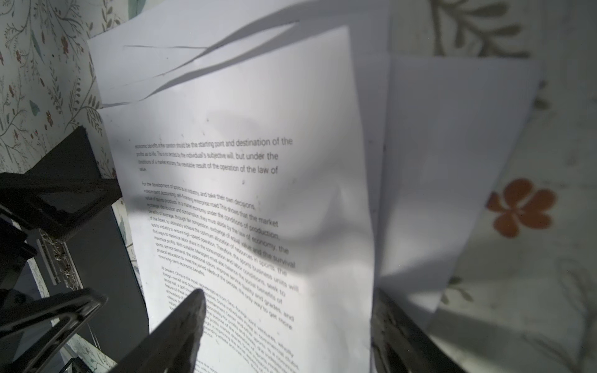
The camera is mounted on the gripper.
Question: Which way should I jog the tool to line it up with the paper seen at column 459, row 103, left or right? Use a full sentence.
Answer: To reach the paper seen at column 459, row 103, the hand has to go right.

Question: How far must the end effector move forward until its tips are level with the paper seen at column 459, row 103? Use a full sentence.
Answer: Along where the gripper points, the separation between its tips and the paper seen at column 459, row 103 is 0.7 centimetres.

